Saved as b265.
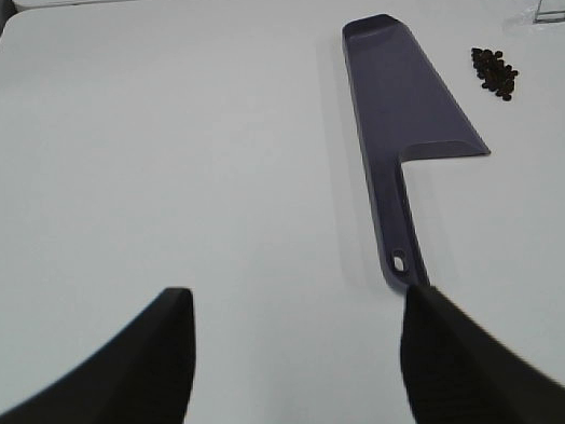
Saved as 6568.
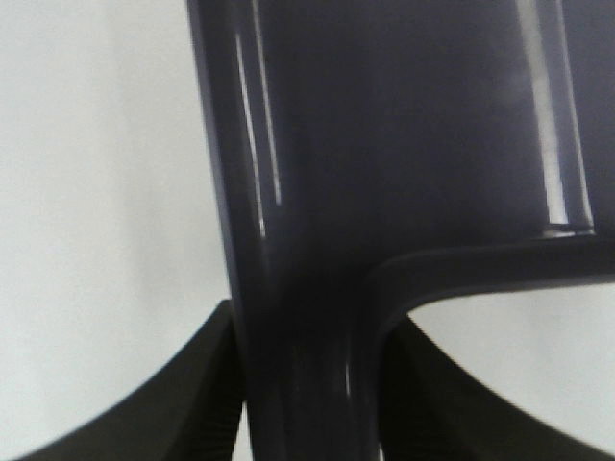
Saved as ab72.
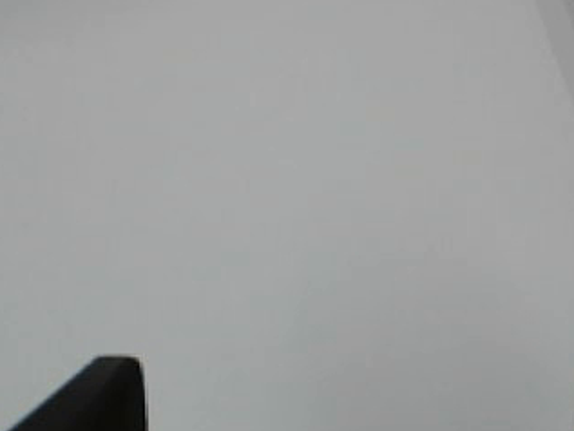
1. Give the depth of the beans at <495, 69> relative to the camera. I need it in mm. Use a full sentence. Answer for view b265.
The image puts the beans at <495, 69> at a depth of 532 millimeters.
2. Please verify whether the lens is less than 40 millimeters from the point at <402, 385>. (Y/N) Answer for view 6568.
N.
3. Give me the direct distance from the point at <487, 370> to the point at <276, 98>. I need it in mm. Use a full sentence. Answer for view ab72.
distance from the point at <487, 370> to the point at <276, 98> is roughly 211 millimeters
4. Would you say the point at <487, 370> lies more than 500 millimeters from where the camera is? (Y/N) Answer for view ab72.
N.
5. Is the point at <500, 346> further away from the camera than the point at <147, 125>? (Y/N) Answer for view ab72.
N.
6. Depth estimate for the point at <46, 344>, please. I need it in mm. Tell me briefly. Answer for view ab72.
The scene depth at the point at <46, 344> is 444 millimeters.
